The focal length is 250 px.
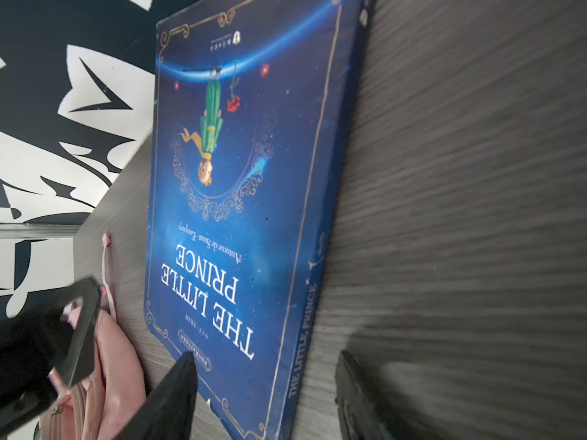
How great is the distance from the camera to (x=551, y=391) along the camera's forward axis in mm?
66

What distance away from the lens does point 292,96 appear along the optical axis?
103 mm

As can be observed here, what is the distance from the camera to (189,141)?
0.152 m

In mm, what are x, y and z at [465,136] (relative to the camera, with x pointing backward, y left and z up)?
(-77, -49, 23)

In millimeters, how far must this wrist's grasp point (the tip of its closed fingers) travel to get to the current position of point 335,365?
29

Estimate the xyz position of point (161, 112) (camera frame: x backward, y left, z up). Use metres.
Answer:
(-0.173, 0.098, 0.074)

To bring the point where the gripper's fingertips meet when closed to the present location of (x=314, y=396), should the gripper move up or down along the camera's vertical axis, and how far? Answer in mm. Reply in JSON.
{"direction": "down", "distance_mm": 21}

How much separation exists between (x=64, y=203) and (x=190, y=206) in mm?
534

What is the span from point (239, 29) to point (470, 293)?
0.461ft

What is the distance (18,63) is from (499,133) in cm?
32.8

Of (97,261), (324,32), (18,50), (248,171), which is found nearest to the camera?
(324,32)

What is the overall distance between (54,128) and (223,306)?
1.040ft

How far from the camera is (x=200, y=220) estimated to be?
147 millimetres

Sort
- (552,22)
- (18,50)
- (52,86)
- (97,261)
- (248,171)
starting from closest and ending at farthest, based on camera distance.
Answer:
(552,22) → (248,171) → (18,50) → (52,86) → (97,261)

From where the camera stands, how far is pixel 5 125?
24.8cm

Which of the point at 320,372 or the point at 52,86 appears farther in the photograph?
the point at 52,86

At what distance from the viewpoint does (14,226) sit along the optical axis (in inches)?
21.49

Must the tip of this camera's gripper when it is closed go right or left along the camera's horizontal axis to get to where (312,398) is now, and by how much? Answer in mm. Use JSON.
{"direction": "right", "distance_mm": 19}

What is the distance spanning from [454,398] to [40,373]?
0.254m

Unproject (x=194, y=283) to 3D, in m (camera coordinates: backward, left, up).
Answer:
(-0.152, 0.064, -0.038)

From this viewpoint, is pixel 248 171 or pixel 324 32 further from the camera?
pixel 248 171

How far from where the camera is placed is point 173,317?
0.556 ft

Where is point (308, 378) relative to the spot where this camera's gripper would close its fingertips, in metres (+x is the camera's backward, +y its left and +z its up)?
(-0.018, -0.017, -0.016)

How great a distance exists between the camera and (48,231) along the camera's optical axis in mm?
596

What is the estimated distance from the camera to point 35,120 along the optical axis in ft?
0.821

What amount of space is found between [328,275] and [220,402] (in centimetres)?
9.9

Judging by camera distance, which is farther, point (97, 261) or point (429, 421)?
point (97, 261)
